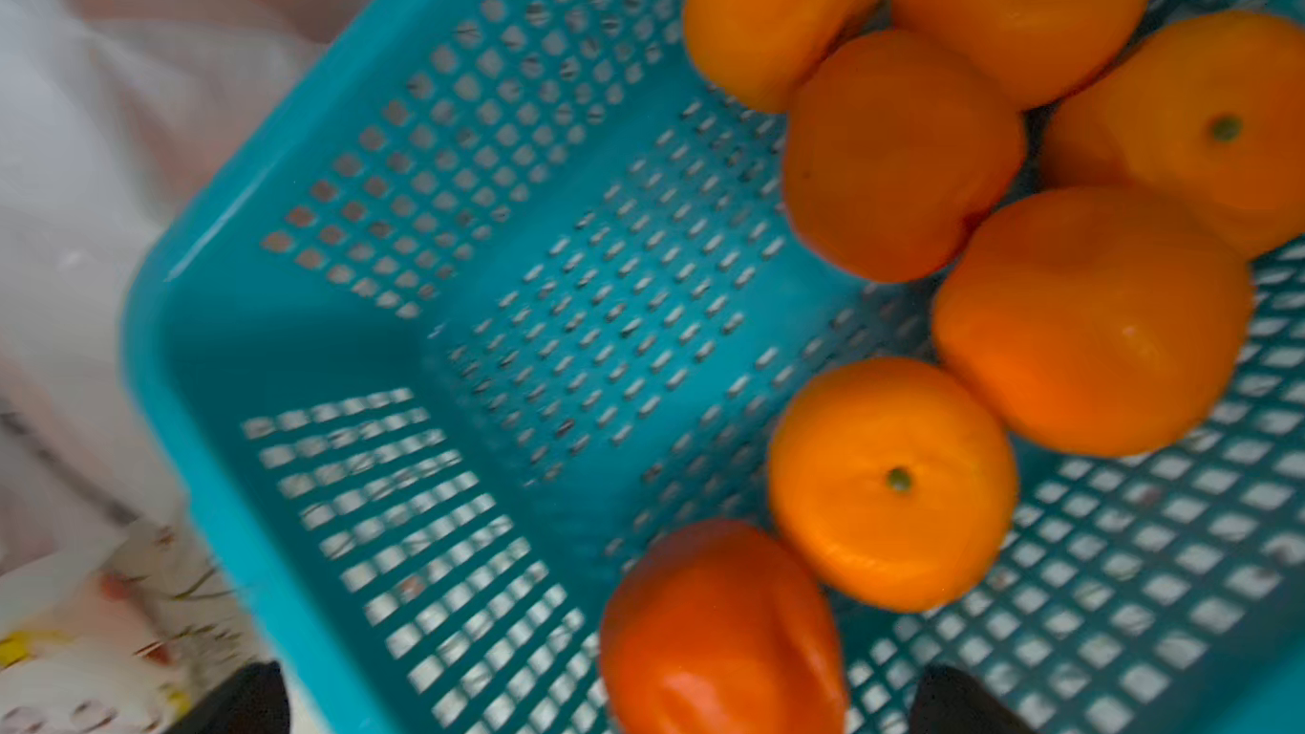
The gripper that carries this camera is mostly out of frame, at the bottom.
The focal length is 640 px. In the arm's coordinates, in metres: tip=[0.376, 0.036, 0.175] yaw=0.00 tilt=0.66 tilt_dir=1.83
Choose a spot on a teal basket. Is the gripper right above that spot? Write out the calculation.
Teal basket: pixel (311, 270)
Going straight down, the gripper lands at: (668, 586)
Error right in the image ≈ -0.116 m
Error up in the image ≈ 0.088 m
Image right, in the arm's axes = (cos(yaw), sin(yaw)) = (cos(0.00), sin(0.00)) = (1.000, 0.000)
Image up, in the arm's axes = (-sin(yaw), cos(yaw)) = (0.000, 1.000)
Move = error right × image right + error up × image up = -0.116 × (1.000, 0.000) + 0.088 × (0.000, 1.000) = (-0.116, 0.088) m
Goal = tip + move = (0.376, 0.036) + (-0.116, 0.088) = (0.260, 0.124) m
Length of the move = √((-0.116)² + 0.088²) = 0.146 m
Lined up (within 0.02 m)? 0.146 ≥ 0.02, so no
